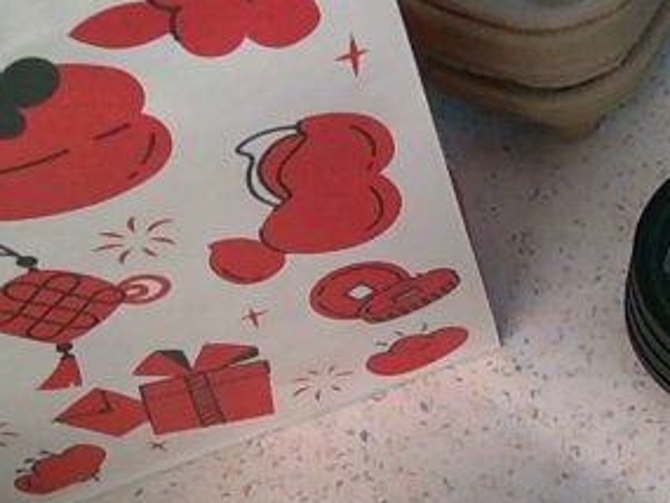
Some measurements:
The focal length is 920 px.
How far would I have to move to get from the red-and-white paper bag near (64, 116) to pixel (374, 454) in a straight line, in inches? Digits only.

7.6

How far would I have to move to get from pixel (177, 128) to pixel (523, 69) in a straight line, in inches? Digits only.

6.0

How far would I have to move to get from pixel (226, 475) to pixel (255, 478) in a straight line, in inches? Digits only.

0.5

